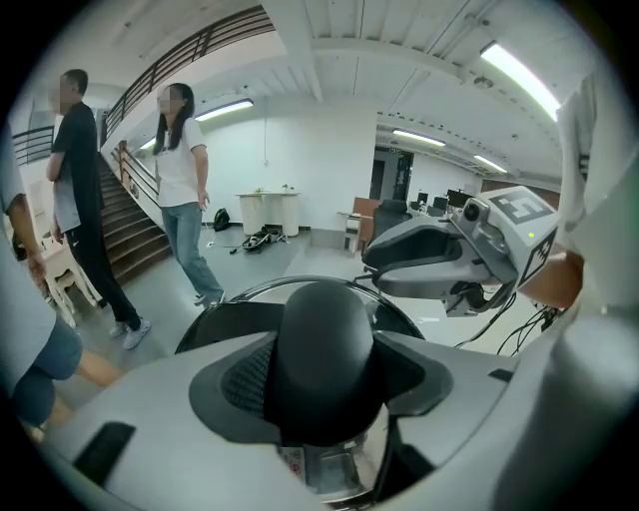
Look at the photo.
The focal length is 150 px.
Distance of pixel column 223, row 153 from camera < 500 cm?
Yes.
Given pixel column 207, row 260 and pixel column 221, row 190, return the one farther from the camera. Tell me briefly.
pixel column 221, row 190
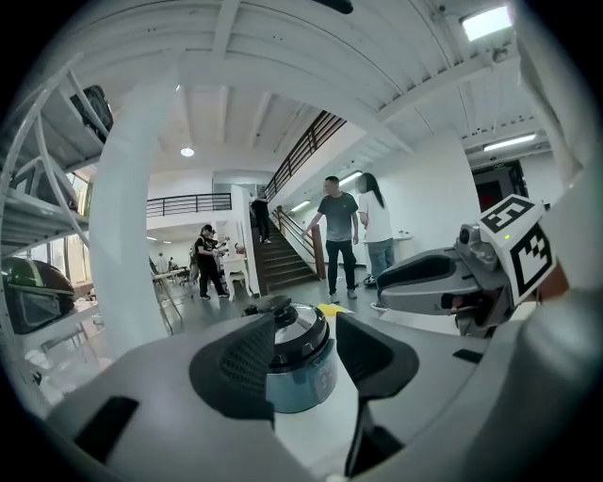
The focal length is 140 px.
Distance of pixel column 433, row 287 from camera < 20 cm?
Yes.
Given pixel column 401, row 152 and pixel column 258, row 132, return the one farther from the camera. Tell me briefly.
pixel column 258, row 132
